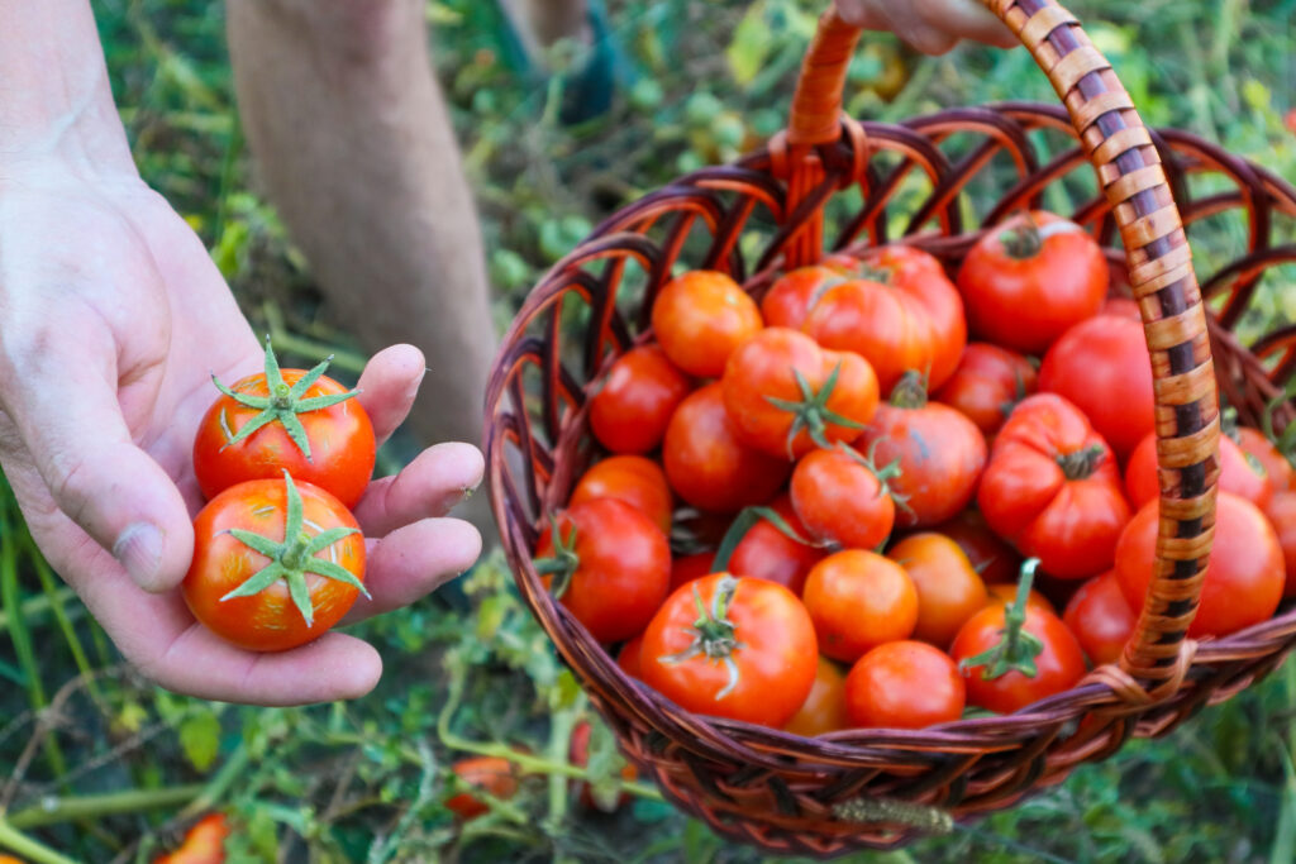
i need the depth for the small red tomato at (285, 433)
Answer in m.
I'd estimate 0.486 m.
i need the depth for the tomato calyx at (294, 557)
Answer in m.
I'd estimate 0.454 m.
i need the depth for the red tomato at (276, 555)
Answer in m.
I'd estimate 0.453 m.
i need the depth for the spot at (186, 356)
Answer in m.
I'd estimate 0.552 m.
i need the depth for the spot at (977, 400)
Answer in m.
I'd estimate 0.638 m.
